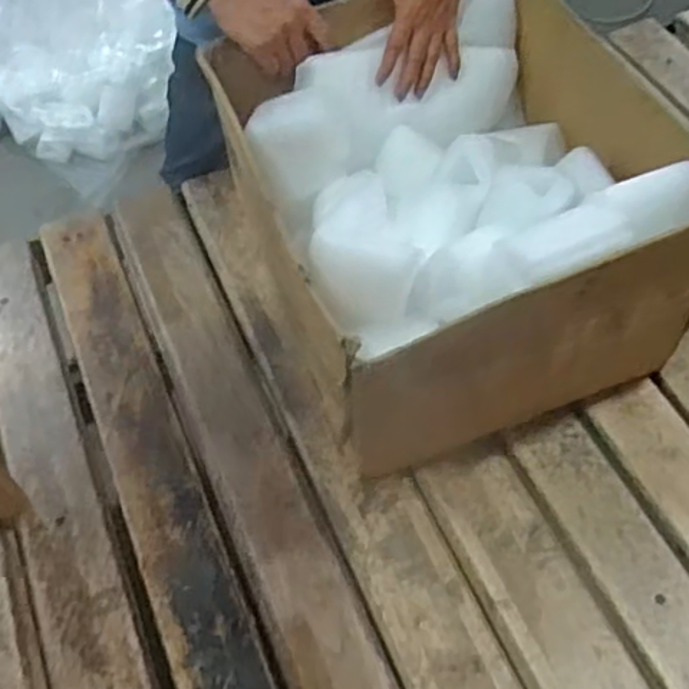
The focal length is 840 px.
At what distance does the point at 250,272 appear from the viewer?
1068 mm

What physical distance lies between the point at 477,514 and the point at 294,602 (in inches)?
8.08

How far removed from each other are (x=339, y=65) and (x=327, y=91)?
38mm

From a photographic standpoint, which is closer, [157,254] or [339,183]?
[339,183]

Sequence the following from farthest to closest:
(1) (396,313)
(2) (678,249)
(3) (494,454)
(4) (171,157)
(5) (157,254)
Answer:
(4) (171,157) > (5) (157,254) > (3) (494,454) > (1) (396,313) > (2) (678,249)

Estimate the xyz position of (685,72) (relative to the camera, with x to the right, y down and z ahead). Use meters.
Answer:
(0.506, -0.404, 1.250)

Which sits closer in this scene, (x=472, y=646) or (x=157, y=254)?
(x=472, y=646)

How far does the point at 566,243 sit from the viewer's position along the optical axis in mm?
725

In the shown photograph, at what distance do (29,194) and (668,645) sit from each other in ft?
5.79

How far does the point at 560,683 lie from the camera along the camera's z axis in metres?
0.76

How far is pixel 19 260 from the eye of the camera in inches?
43.09

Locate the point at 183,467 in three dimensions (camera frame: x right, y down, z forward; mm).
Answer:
(-173, 132, 901)

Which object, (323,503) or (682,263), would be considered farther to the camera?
(323,503)

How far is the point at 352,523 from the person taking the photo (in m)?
0.86

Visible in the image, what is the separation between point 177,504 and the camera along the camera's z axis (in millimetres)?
874

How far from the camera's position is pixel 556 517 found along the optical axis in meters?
0.85

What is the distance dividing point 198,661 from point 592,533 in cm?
40.2

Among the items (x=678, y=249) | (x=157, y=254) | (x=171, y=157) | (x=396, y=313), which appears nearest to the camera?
(x=678, y=249)

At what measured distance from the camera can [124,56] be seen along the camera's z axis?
2.00 m

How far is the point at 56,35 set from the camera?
2.01 m

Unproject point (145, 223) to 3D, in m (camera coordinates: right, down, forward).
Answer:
(-0.265, -0.161, 1.117)

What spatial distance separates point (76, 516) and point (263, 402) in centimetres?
23.1

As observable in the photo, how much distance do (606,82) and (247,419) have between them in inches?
20.91
